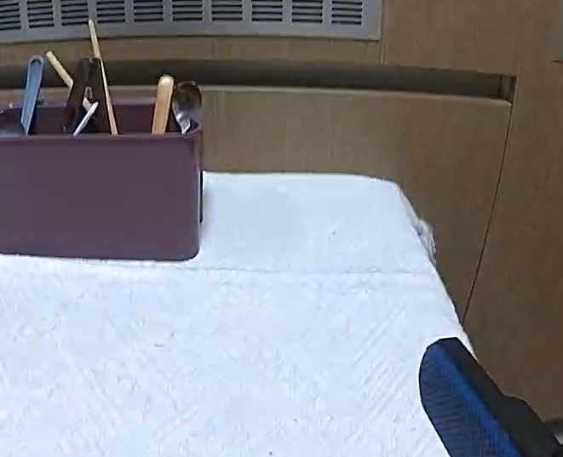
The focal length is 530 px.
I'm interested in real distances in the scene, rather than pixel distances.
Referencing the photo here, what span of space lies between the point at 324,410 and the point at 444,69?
357mm

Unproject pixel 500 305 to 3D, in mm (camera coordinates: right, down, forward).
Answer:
(285, 102, 633)

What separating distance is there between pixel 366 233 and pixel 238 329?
160mm

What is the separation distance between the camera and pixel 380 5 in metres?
0.457

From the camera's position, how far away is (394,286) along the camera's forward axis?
38.1 centimetres

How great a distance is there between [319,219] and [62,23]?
313mm

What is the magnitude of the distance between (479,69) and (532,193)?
0.531ft

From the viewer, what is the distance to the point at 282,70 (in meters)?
0.496

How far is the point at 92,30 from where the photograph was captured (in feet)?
1.504

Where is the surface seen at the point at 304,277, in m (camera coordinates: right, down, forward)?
(0.017, 0.036, 0.388)

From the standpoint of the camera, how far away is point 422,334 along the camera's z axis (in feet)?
1.103

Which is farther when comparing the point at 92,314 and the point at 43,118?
the point at 43,118

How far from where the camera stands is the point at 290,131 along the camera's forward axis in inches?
20.41

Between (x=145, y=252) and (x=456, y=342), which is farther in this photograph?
(x=145, y=252)

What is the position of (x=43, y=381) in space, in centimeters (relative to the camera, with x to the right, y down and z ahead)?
(-13.8, 9.4, 27.8)

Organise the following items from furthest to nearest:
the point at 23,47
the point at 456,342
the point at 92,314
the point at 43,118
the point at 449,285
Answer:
the point at 449,285 > the point at 23,47 > the point at 43,118 > the point at 92,314 > the point at 456,342

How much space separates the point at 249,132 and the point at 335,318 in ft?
0.789

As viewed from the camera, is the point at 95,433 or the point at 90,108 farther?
the point at 90,108

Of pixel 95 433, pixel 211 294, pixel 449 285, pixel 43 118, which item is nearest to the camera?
pixel 95 433

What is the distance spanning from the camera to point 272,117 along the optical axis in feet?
1.677

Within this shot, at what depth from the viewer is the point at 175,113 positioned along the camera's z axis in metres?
0.406

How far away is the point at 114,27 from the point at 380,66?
263mm

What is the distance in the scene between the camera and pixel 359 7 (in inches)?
18.05
